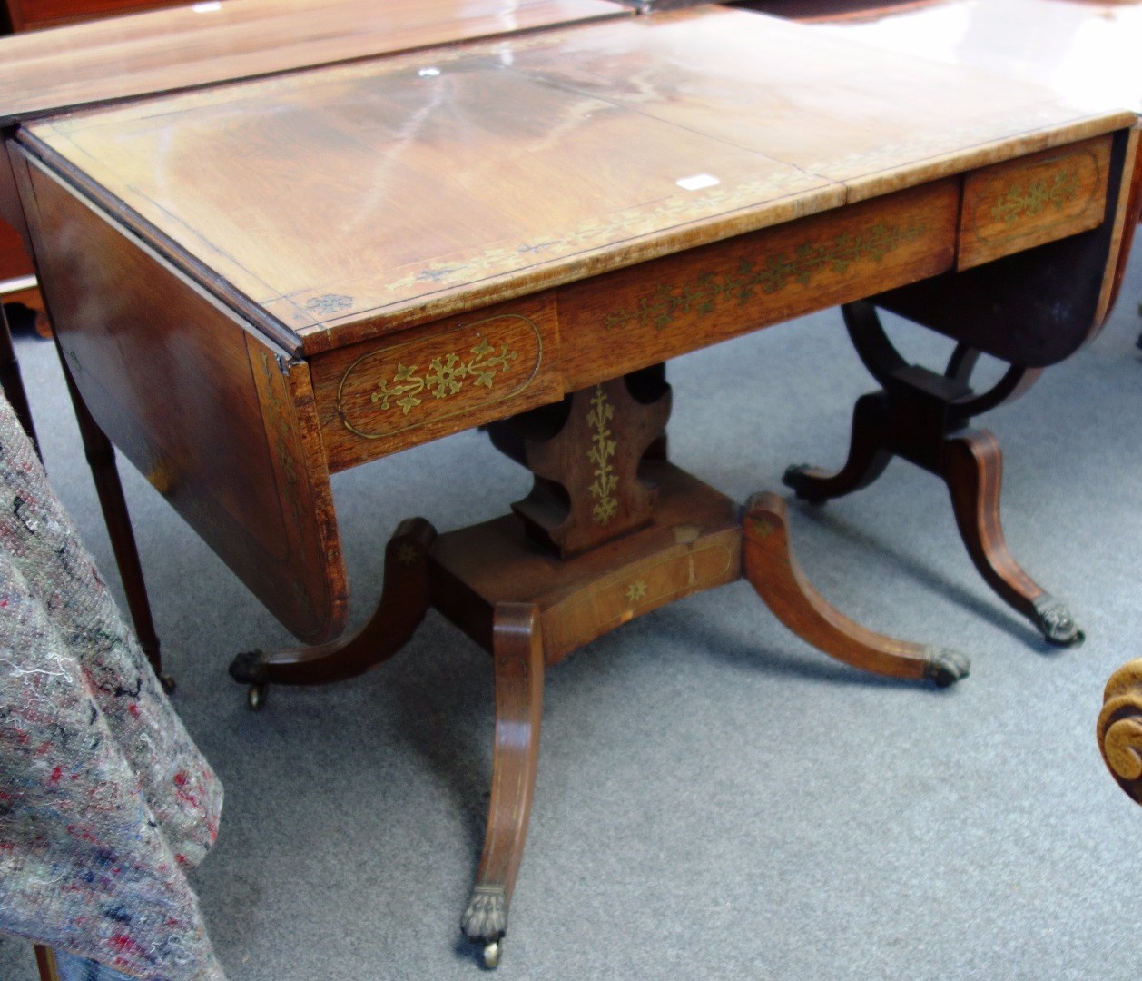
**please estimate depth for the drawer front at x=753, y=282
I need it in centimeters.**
183.7 centimeters

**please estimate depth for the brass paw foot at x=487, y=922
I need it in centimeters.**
196.6 centimeters

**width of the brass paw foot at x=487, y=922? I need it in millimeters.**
46 millimeters

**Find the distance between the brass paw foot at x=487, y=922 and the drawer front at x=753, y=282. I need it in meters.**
0.685 meters

